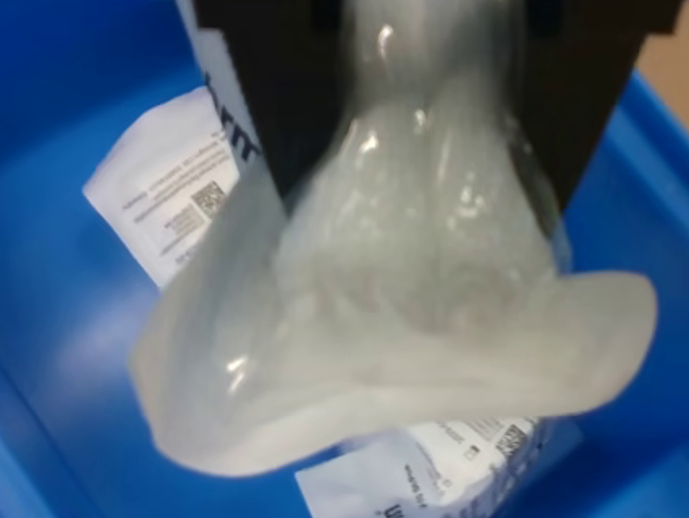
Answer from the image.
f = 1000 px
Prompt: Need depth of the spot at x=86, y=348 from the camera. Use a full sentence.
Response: The camera depth at the spot at x=86, y=348 is 292 millimetres.

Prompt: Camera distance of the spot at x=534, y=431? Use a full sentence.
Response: In camera coordinates, the spot at x=534, y=431 has a depth of 255 millimetres.

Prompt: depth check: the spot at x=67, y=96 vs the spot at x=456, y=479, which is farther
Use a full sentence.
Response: Between the spot at x=67, y=96 and the spot at x=456, y=479, the one lying at greater depth is the spot at x=67, y=96.

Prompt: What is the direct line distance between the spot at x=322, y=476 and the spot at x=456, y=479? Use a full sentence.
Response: Going straight from the spot at x=322, y=476 to the spot at x=456, y=479 covers 35 millimetres.

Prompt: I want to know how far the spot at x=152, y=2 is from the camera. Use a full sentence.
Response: The z-distance from the camera to the spot at x=152, y=2 is 316 millimetres.

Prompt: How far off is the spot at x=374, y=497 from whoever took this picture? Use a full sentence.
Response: Seen from the camera, the spot at x=374, y=497 lies at a depth of 237 millimetres.

